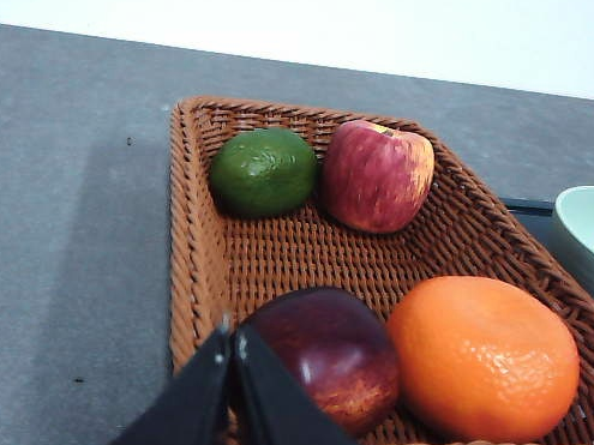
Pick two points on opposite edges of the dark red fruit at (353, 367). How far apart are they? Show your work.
True span ≈ 5.8 cm
Endpoints: (286, 295), (392, 410)
Apparent span = sqrt((392 - 286)^2 + (410 - 295)^2) = 156 px
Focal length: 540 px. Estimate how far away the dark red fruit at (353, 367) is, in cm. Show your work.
Distance from the camera = focal length * true span / apparent span = 540 * 5.8 / 156 = 20.1 cm
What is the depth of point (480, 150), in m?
0.569
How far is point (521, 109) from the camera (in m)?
0.712
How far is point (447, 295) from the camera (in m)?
0.237
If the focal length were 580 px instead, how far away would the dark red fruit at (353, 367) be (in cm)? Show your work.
Distance from the camera = focal length * true span / apparent span = 580 * 5.8 / 156 = 21.6 cm
